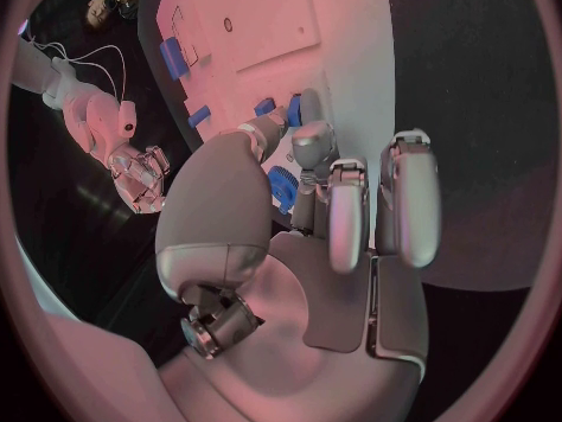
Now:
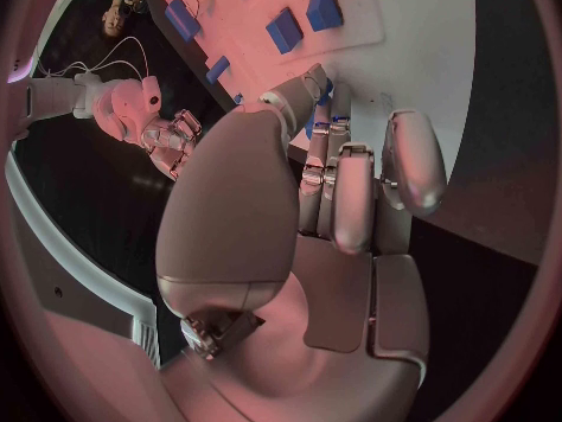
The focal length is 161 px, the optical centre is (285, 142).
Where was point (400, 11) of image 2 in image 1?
[347, 123]
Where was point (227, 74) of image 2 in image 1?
[206, 122]
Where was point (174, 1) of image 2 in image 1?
[170, 40]
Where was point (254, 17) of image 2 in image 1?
[242, 90]
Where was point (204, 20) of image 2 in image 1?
[195, 69]
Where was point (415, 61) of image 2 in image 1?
[354, 153]
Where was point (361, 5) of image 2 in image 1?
[322, 114]
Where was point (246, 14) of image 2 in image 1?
[235, 85]
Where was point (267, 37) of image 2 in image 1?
[250, 109]
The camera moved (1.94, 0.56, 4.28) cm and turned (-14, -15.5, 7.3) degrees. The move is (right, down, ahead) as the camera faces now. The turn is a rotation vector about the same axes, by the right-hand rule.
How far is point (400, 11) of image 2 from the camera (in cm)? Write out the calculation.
Same point in image 1: (347, 123)
Lens distortion: too large to triangulate
Depth ≈ 6.2 cm
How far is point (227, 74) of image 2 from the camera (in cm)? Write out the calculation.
Same point in image 1: (206, 122)
Lens distortion: too large to triangulate
Depth ≈ 27.6 cm
